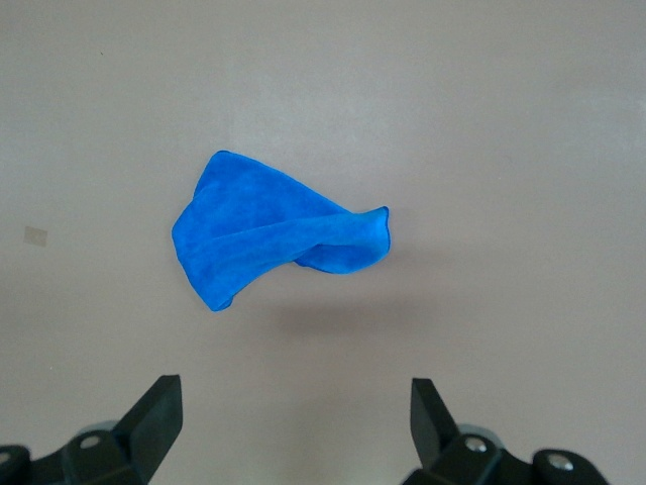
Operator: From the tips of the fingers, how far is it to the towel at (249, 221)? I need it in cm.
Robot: About 39.3 cm.
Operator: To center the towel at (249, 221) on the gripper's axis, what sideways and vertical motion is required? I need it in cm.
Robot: Left by 8.9 cm, up by 4.7 cm.
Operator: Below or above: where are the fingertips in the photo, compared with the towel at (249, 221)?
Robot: Below.
